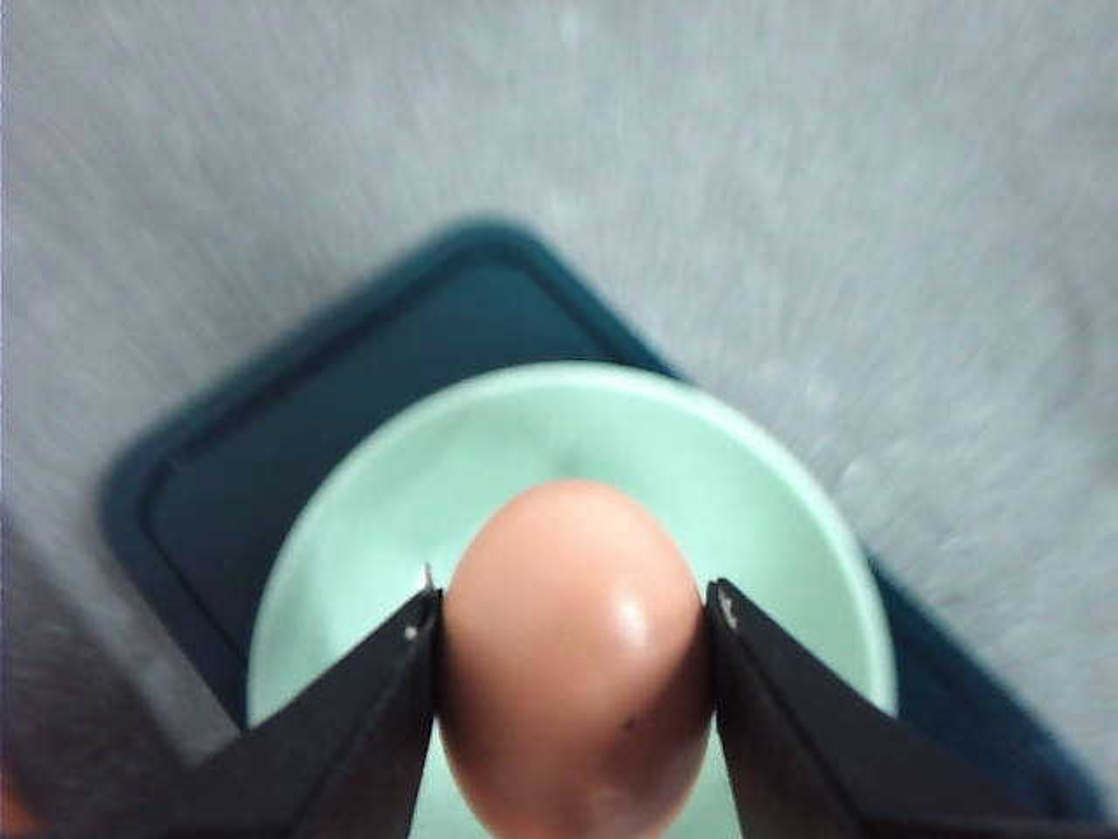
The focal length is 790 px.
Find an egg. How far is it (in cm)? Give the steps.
Position in the image: (577, 656)
Endpoints: (441, 659), (708, 659)
Span in the image = 708 - 441 = 267 px
Real span ≈ 3.8 cm
Distance from the camera = focal length · real span / span in the image = 790 · 3.8 / 267 = 11.2 cm
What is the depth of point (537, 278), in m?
0.27
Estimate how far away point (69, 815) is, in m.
0.21
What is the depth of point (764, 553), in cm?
20.3
